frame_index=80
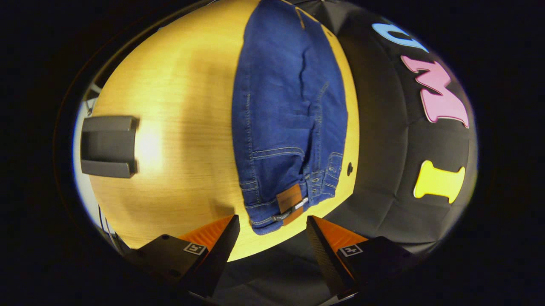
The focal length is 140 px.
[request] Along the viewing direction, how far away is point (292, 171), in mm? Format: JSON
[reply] {"result_mm": 193}
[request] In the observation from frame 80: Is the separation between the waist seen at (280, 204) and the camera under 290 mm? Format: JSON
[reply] {"result": true}
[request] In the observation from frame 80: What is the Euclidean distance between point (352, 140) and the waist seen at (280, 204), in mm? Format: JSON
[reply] {"result_mm": 440}
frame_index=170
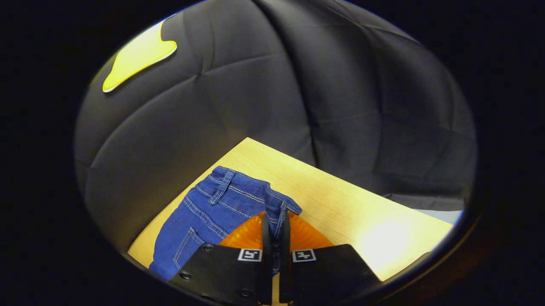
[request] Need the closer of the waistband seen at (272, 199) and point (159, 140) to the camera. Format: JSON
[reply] {"result": "waistband seen at (272, 199)"}
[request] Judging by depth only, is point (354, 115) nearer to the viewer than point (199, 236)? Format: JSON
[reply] {"result": false}
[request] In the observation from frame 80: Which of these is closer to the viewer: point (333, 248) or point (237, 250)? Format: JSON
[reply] {"result": "point (333, 248)"}
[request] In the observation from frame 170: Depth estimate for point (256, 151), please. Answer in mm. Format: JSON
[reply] {"result_mm": 320}
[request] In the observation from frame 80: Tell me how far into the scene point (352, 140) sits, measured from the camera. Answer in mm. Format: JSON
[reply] {"result_mm": 469}
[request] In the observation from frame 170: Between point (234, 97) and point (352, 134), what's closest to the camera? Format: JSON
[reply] {"result": "point (234, 97)"}
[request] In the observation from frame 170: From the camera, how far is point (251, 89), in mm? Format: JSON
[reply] {"result_mm": 339}
